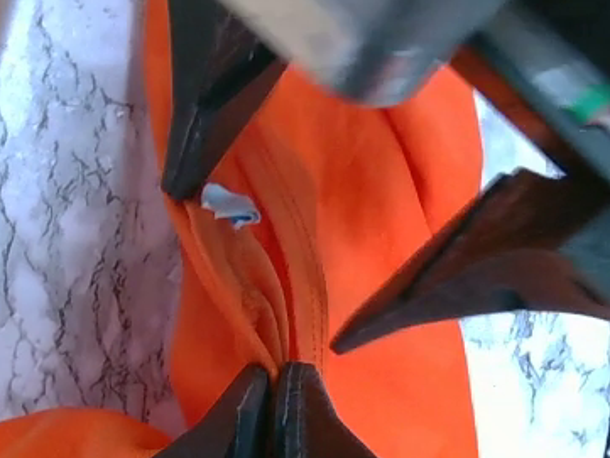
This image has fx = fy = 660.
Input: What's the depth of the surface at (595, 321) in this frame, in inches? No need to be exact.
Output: Estimated at 15 in.
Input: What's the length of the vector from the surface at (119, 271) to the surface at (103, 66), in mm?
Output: About 87 mm apart.
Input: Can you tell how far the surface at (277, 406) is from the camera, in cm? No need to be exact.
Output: Close to 11 cm.
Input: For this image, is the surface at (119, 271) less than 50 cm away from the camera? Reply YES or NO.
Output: YES
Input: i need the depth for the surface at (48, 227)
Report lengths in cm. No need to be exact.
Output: Somewhere near 27 cm.
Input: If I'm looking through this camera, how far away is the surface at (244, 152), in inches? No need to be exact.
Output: Maybe 9 in.
